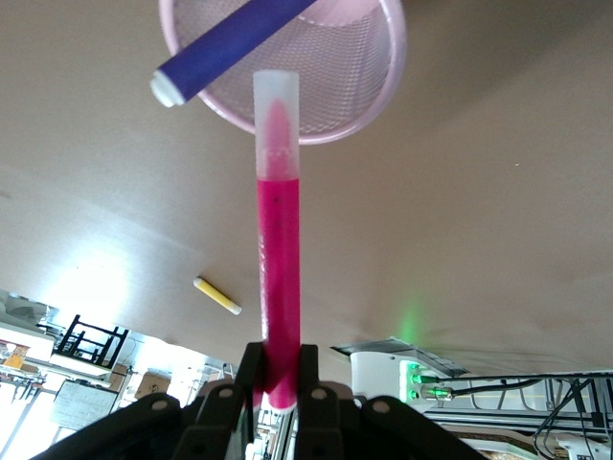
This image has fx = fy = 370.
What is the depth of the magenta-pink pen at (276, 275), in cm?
13.7
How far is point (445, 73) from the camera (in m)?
0.231
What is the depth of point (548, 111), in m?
0.239
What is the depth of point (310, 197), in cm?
37.0
